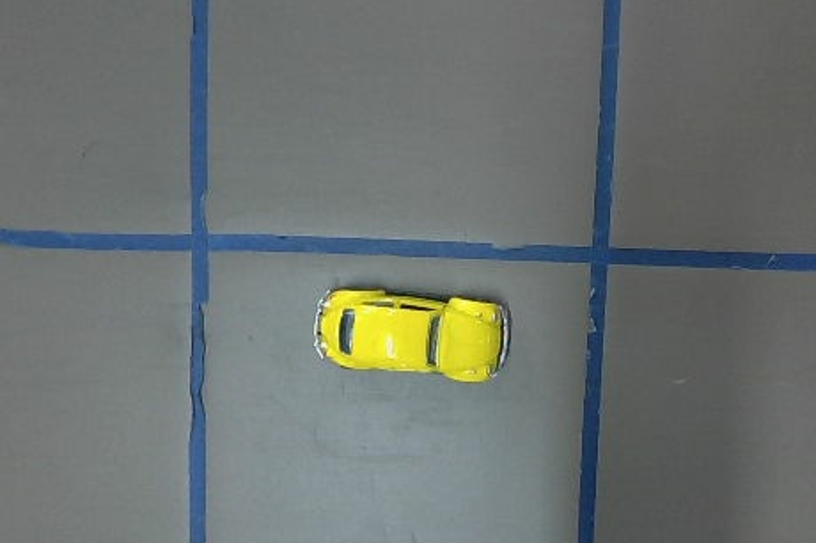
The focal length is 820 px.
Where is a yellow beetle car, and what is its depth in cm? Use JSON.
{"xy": [369, 330], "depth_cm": 46.1}
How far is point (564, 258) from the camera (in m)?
0.491
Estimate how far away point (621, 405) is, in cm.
49.8
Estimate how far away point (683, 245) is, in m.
0.487
